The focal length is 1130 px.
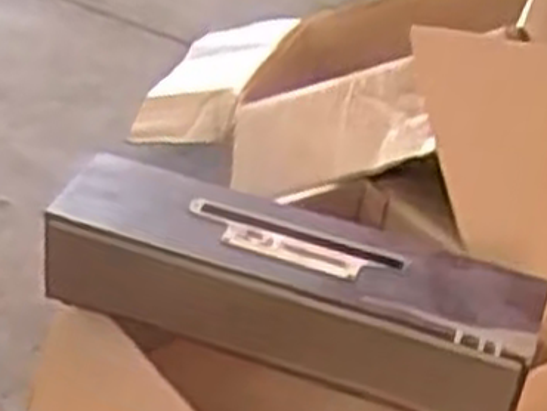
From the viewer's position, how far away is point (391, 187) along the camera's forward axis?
3.835 feet

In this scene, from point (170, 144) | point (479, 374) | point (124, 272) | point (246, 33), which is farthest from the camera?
point (246, 33)

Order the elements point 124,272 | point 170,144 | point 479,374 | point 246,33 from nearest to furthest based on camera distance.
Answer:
point 479,374 < point 124,272 < point 170,144 < point 246,33

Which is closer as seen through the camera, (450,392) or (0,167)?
(450,392)

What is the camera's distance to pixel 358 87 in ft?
3.941

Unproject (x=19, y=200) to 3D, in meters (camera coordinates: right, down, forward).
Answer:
(-0.295, -0.006, 1.302)

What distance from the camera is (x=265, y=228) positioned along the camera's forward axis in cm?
89.8

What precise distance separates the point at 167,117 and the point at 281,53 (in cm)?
20.8

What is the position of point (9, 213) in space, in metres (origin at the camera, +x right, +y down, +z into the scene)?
(-0.304, 0.009, 1.289)

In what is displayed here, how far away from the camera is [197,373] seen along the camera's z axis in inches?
37.33

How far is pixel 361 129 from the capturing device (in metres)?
1.203

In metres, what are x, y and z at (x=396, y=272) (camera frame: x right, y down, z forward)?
(0.095, 0.052, 0.877)

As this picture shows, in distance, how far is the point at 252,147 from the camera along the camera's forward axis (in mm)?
1282

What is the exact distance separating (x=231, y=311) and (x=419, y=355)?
5.86 inches

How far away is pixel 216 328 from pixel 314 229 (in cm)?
11.1

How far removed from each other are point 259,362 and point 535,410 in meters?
0.225

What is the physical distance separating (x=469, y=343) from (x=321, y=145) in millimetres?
459

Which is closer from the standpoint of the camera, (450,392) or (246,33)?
(450,392)

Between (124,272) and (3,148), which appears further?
(3,148)

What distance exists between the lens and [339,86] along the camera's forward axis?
118.9 cm

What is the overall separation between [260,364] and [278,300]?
6.3cm

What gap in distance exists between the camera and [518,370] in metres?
0.801

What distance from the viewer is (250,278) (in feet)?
2.840
